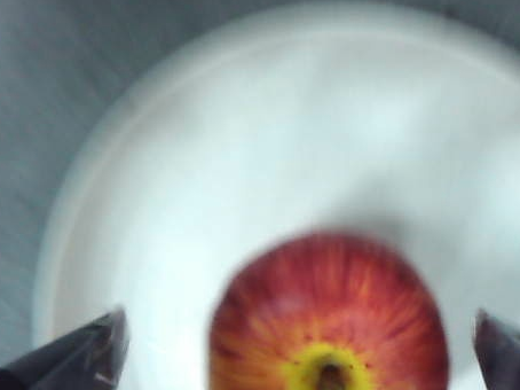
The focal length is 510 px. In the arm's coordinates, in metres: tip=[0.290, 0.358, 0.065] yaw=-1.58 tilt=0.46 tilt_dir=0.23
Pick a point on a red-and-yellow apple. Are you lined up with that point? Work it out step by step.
Red-and-yellow apple: pixel (328, 350)
Where the gripper would land: (303, 323)
Gap right in the image ≈ 0.007 m
Gap up in the image ≈ -0.005 m
Image right, in the arm's axes = (cos(yaw), sin(yaw)) = (cos(-1.58), sin(-1.58)) = (-0.009, -1.000)
Image up, in the arm's axes = (-sin(yaw), cos(yaw)) = (1.000, -0.009)
Move = gap right * image right + gap up * image up = 0.007 * (-0.009, -1.000) + (-0.005) * (1.000, -0.009) = (-0.005, -0.007) m
New position = tip + move = (0.290, 0.358) + (-0.005, -0.007) = (0.285, 0.351) m
Length of the move = sqrt((-0.005)^2 + (-0.007)^2) = 0.009 m
Lined up (within 0.02 m)? 0.009 < 0.02, so yes
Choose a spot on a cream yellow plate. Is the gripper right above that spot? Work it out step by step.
Cream yellow plate: pixel (156, 178)
Where the gripper would land: (303, 323)
Gap right in the image ≈ -0.062 m
Gap up in the image ≈ 0.046 m
Image right, in the arm's axes = (cos(yaw), sin(yaw)) = (cos(-1.58), sin(-1.58)) = (-0.009, -1.000)
Image up, in the arm's axes = (-sin(yaw), cos(yaw)) = (1.000, -0.009)
Move = gap right * image right + gap up * image up = -0.062 * (-0.009, -1.000) + 0.046 * (1.000, -0.009) = (0.047, 0.062) m
New position = tip + move = (0.290, 0.358) + (0.047, 0.062) = (0.337, 0.420) m
Length of the move = sqrt(0.047^2 + 0.062^2) = 0.078 m
Lined up (within 0.02 m)? 0.078 >= 0.02, so no
